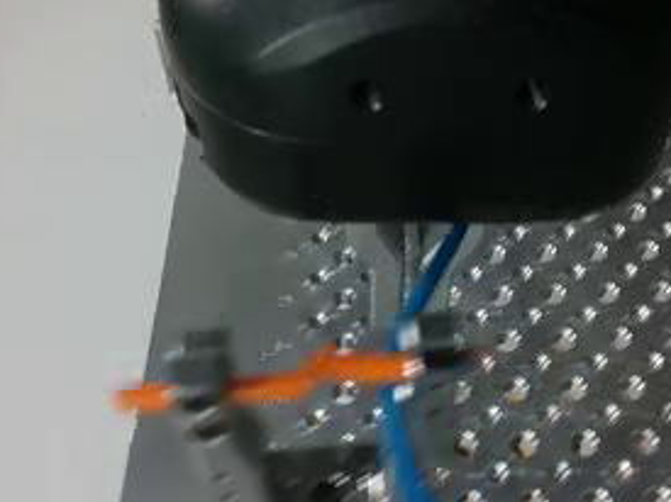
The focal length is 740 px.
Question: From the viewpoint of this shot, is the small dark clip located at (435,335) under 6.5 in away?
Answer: yes

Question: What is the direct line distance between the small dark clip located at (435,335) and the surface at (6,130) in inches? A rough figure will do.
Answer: 14

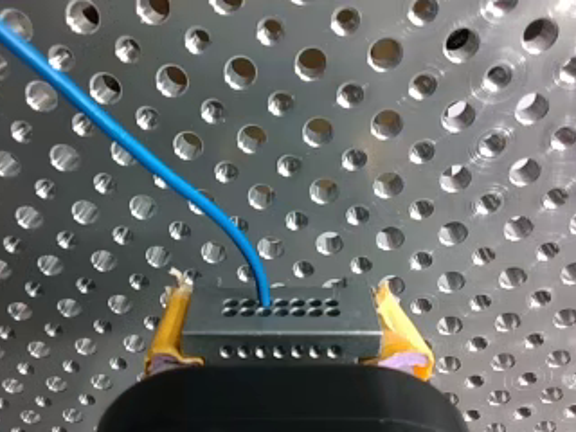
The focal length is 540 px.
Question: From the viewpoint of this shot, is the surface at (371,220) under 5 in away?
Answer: no

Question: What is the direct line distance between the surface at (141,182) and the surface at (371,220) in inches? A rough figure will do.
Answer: 3

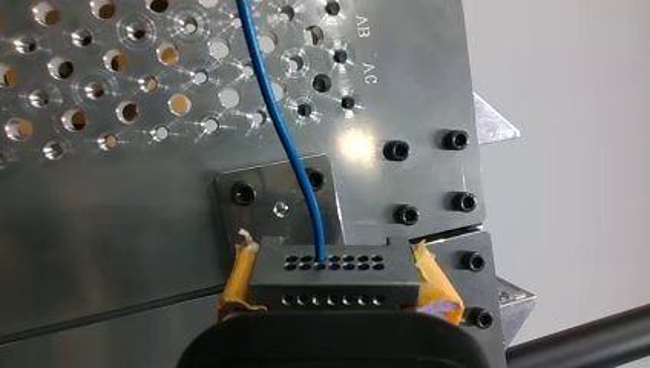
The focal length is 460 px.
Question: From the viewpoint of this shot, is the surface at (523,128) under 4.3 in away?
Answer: no

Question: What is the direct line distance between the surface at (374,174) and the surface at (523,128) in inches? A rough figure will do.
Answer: 4

